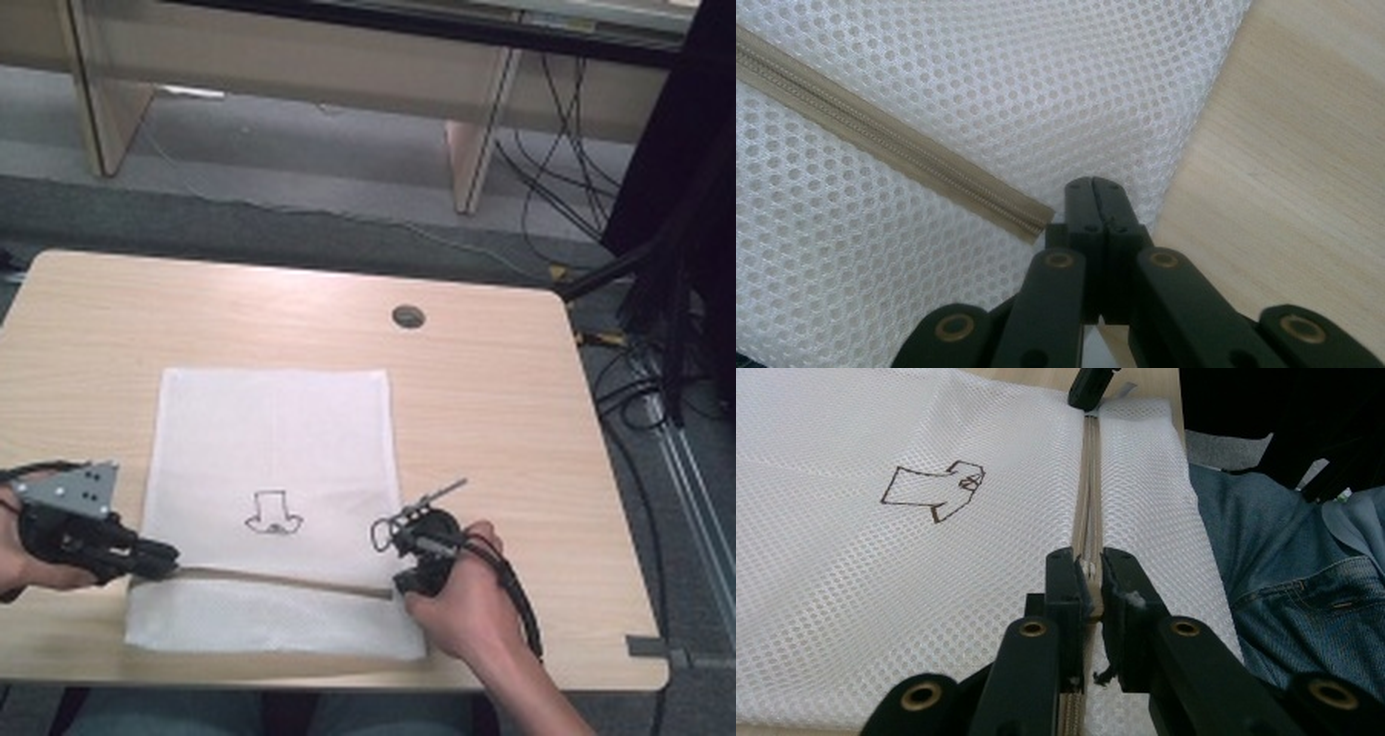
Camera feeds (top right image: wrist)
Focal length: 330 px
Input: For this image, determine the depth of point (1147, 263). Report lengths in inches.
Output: 2.6 inches
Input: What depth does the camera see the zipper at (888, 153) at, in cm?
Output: 9.9 centimeters
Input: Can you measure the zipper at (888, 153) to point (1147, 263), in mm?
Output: 80 millimeters
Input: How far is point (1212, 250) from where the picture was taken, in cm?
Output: 13.8 centimeters
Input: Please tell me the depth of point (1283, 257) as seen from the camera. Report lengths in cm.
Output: 13.7 centimeters
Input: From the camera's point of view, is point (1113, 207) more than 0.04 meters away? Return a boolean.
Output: True
